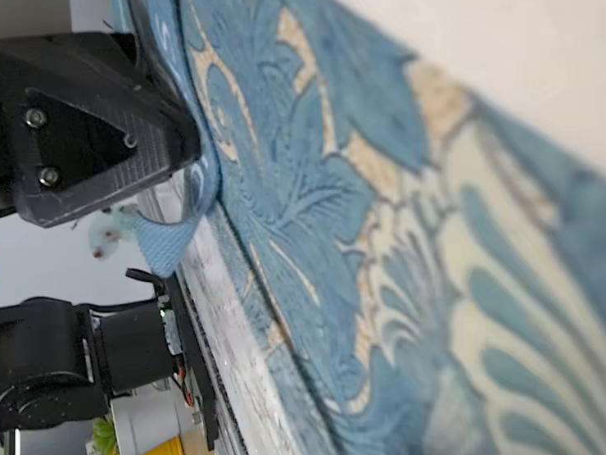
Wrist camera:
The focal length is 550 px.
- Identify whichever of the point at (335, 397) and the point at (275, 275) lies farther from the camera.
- The point at (275, 275) is deeper.
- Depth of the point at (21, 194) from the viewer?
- Its depth is about 0.208 meters.
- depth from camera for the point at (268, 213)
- It's 0.144 meters away.
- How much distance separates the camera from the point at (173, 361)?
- Roughly 0.485 meters from the viewpoint.
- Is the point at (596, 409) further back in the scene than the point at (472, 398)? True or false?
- False.
